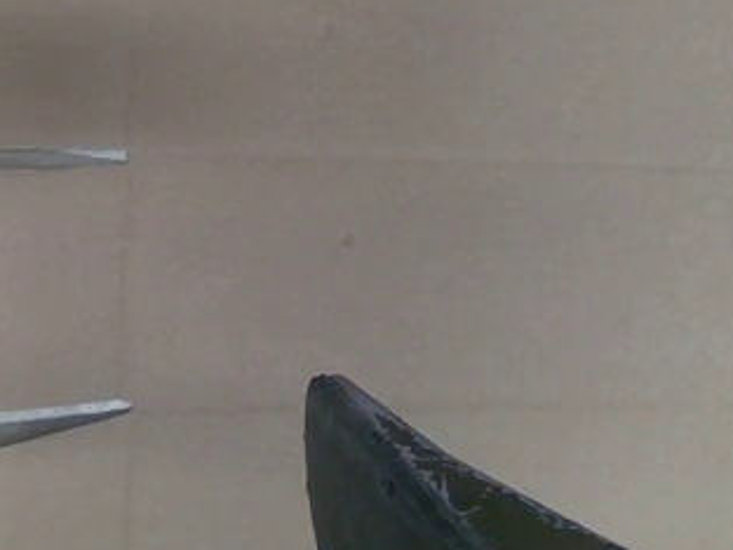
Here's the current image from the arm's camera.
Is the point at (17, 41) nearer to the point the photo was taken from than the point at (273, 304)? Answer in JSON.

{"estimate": true}

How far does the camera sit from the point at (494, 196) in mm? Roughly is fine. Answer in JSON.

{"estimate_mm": 243}

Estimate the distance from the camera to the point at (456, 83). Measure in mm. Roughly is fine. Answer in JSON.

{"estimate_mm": 231}

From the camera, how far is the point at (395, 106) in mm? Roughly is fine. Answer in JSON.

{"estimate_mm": 228}

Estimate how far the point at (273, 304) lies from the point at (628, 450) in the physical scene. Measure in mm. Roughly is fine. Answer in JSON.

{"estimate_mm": 104}

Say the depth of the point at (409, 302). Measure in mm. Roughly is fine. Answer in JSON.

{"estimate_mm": 244}

